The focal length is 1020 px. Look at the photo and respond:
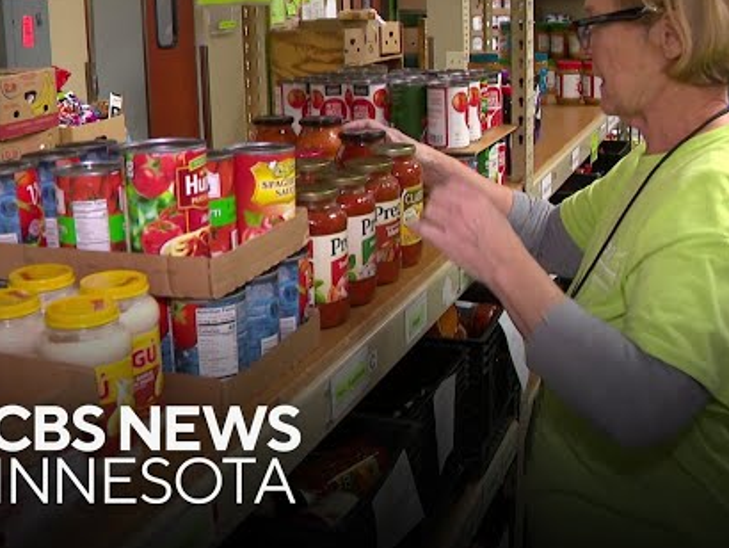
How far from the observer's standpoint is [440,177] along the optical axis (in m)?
2.22

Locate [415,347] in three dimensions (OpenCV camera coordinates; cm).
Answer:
(12, 18, 248)

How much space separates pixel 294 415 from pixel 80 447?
1.13 feet

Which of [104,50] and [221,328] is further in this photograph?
[104,50]

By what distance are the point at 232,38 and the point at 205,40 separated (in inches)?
12.9

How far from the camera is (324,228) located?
170 centimetres

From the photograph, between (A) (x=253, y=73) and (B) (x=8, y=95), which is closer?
(A) (x=253, y=73)

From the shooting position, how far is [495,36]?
491 cm

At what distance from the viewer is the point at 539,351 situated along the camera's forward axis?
4.65ft

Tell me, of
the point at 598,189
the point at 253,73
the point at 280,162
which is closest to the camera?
the point at 280,162

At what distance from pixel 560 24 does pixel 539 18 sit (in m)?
0.83

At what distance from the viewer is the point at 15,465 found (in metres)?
1.11

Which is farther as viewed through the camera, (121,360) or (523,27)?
(523,27)

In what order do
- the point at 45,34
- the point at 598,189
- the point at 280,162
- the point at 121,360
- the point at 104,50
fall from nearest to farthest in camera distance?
the point at 121,360 → the point at 280,162 → the point at 598,189 → the point at 45,34 → the point at 104,50

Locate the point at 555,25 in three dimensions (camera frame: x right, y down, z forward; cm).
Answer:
(89, -116, 479)

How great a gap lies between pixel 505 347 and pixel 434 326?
19cm

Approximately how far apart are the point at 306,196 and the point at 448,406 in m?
0.77

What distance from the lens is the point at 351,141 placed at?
213 centimetres

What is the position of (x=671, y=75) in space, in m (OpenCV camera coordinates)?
(0.47, -0.30, 1.59)

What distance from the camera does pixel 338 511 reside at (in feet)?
5.70

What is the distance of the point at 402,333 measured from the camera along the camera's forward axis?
6.19 feet

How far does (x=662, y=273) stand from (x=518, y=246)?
0.20m

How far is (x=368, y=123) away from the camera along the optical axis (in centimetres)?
226
